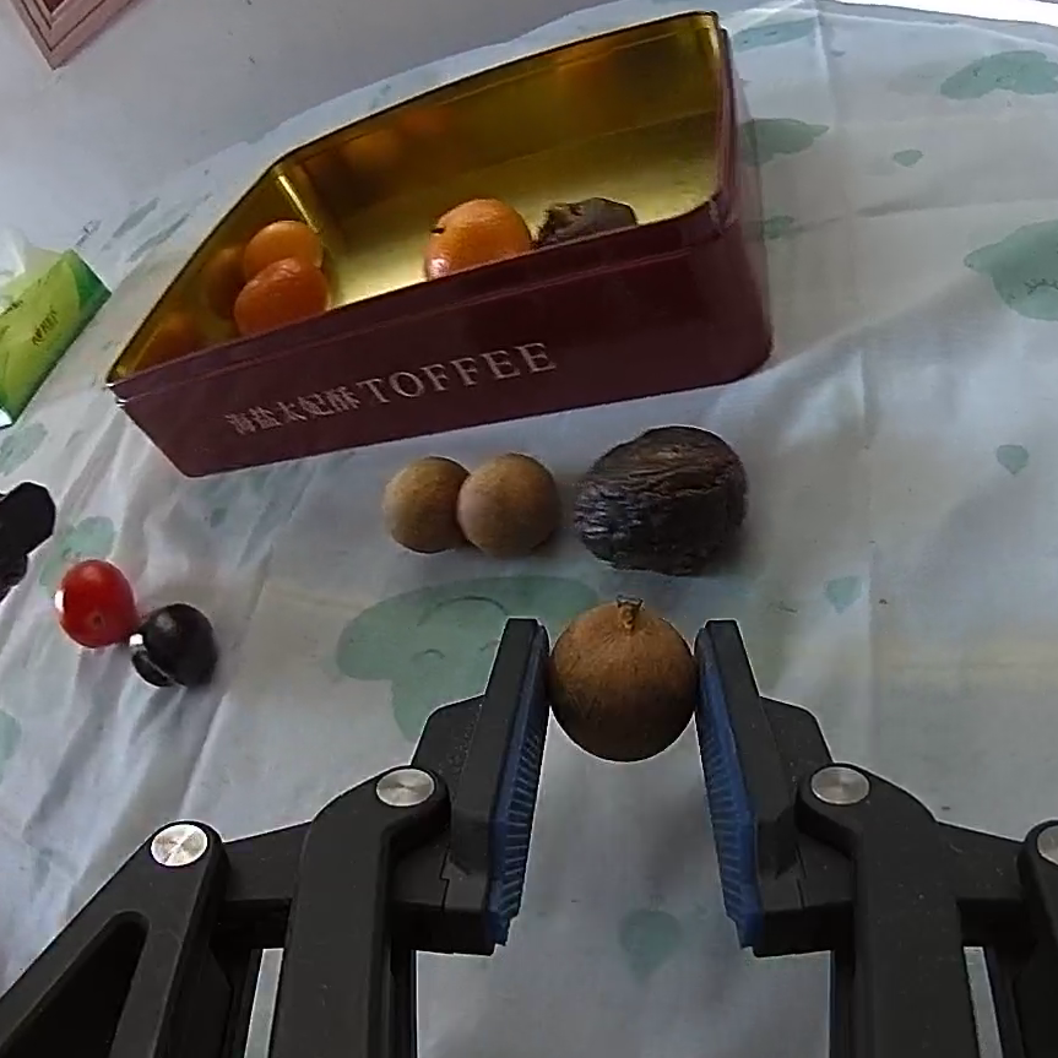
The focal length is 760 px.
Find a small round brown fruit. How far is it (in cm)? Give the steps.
Location: (622, 682)
Endpoints: (565, 625), (677, 737)
Span in pixels = sqrt((677 - 565)**2 + (737 - 625)**2) = 158 px
Real span ~ 2.4 cm
Distance = focal length * real span / span in pixels = 760 * 2.4 / 158 = 11.5 cm
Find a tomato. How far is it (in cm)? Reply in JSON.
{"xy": [93, 602], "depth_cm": 20.3}
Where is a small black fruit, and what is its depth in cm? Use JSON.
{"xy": [173, 645], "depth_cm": 18.1}
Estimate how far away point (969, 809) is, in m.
0.110
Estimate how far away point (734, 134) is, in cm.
20.0
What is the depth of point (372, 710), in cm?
16.7
